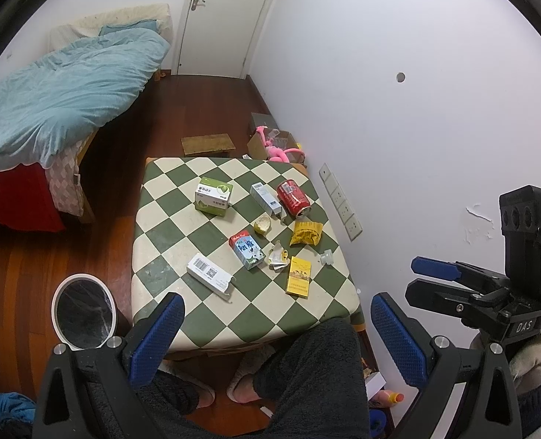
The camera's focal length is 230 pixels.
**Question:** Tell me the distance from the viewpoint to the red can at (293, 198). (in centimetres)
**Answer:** 65.5 cm

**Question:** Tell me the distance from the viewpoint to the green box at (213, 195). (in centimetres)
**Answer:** 55.1 cm

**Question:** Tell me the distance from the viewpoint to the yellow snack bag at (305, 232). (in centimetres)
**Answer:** 60.1 cm

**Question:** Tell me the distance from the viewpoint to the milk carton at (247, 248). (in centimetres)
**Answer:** 53.8 cm

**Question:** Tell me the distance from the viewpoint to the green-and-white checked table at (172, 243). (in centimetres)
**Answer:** 51.8 cm

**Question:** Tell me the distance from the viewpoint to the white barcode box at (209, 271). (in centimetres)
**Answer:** 47.0 cm

